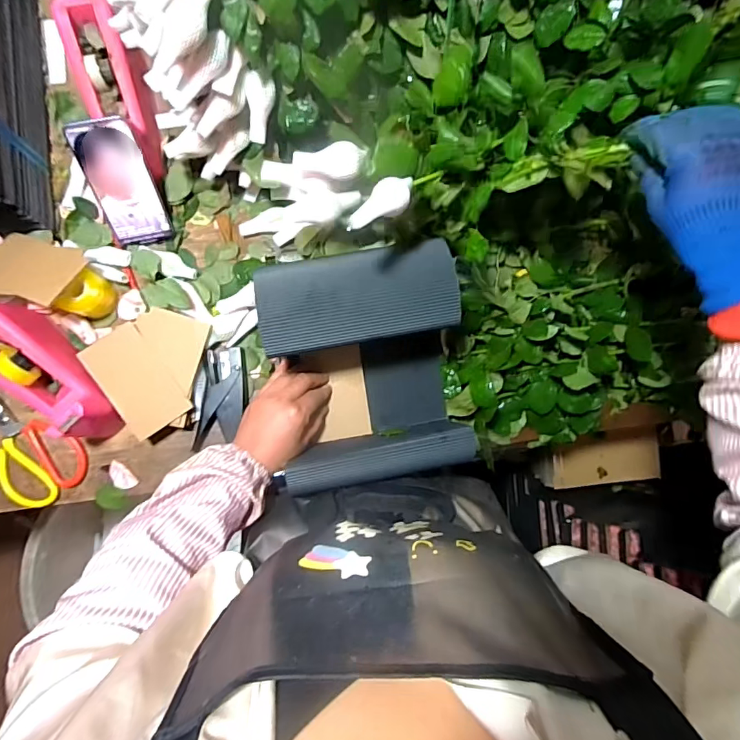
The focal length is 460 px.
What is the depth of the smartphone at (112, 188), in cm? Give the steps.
Edges: (91, 119), (152, 242)
Real span across the view ≈ 17.5 cm
Apparent span = √((152 − 91)² + (242 − 119)²) = 137 px
Depth = focal length × real span / apparent span = 460 × 17.5 / 137 = 58.8 cm
